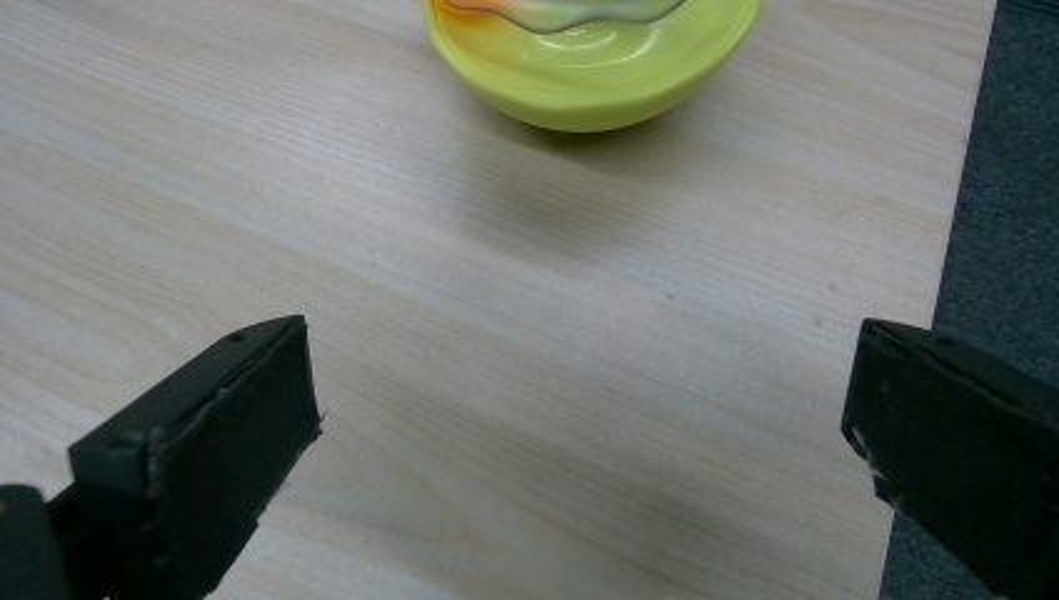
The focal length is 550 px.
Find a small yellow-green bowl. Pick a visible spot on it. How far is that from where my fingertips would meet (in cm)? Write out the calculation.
Where the fingertips would meet: at (571, 331), depth ~ 11.2 cm
Small yellow-green bowl: at (593, 78), depth ~ 12.5 cm
Ahead = object depth - fingertip depth = 12.5 - 11.2 = 1.3 cm
Right of the fingertips ~ 0.6 cm
Down from the fingertips ~ -5.7 cm
Straight-line distance = sqrt(ahead**2 + right**2 + down**2) = sqrt(1.3**2 + 0.6**2 + (-5.7)**2) = 5.9 cm
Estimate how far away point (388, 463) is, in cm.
13.6
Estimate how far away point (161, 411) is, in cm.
6.1
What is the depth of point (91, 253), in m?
0.158
